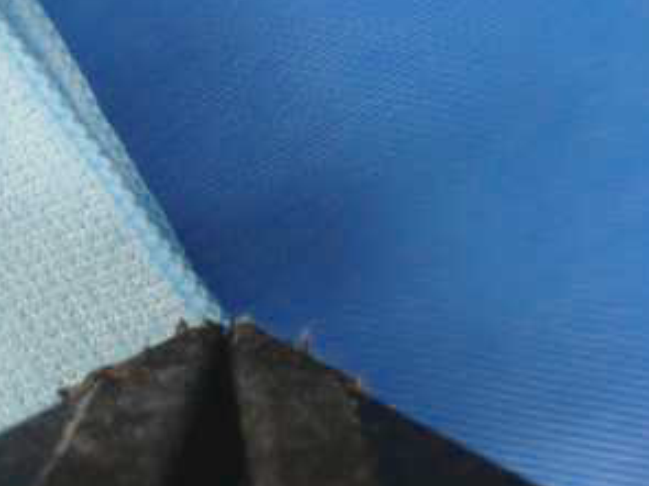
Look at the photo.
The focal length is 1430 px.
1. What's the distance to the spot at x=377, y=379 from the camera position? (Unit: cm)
20.6 centimeters
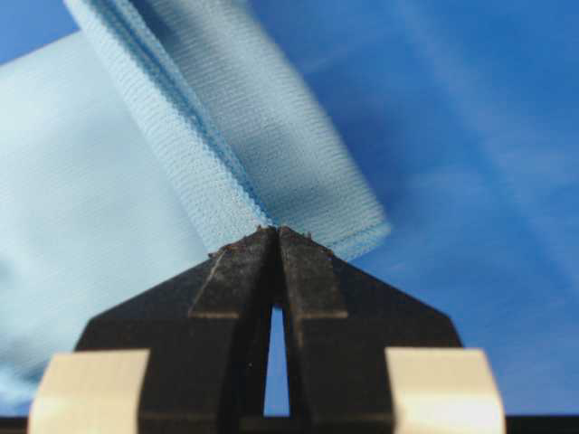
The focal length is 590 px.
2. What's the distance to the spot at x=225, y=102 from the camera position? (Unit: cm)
21.4 centimeters
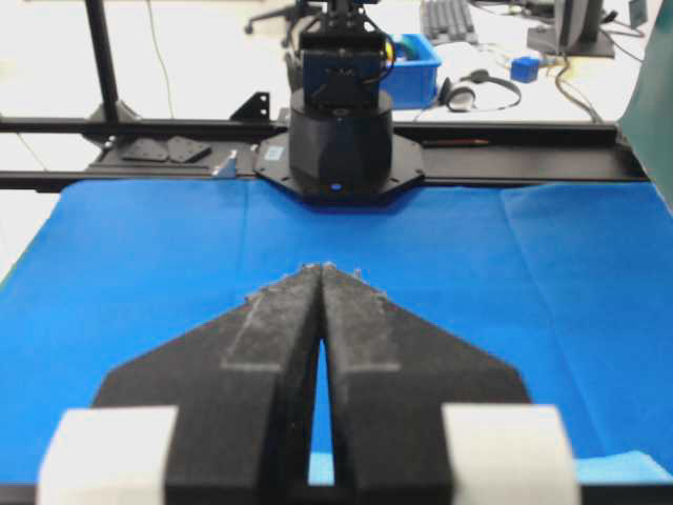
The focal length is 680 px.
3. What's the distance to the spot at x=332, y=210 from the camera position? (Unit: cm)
74.9 centimeters
